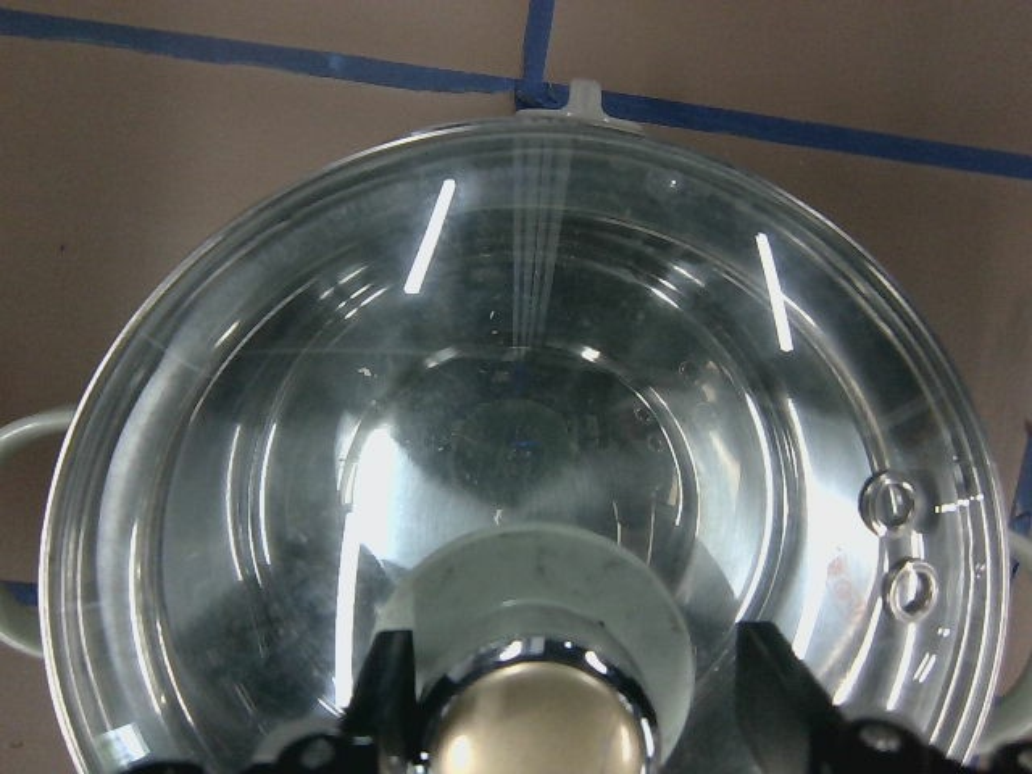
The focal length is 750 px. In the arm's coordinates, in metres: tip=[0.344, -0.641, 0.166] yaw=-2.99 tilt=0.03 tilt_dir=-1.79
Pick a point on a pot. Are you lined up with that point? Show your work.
Pot: pixel (524, 326)
Where the gripper would land: (576, 662)
Offset right in the picture ~ -0.009 m
Offset up in the picture ~ 0.072 m
Picture right, in the arm's axes = (cos(yaw), sin(yaw)) = (cos(-2.99), sin(-2.99)) = (-0.989, -0.151)
Picture up, in the arm's axes = (-sin(yaw), cos(yaw)) = (0.151, -0.989)
Move = offset right * picture right + offset up * picture up = -0.009 * (-0.989, -0.151) + 0.072 * (0.151, -0.989) = (0.020, -0.070) m
New position = tip + move = (0.344, -0.641) + (0.020, -0.070) = (0.364, -0.711) m
Distance to move = sqrt(0.020**2 + (-0.070)**2) = 0.073 m
Lined up (within 0.02 m)? 0.073 >= 0.02, so no
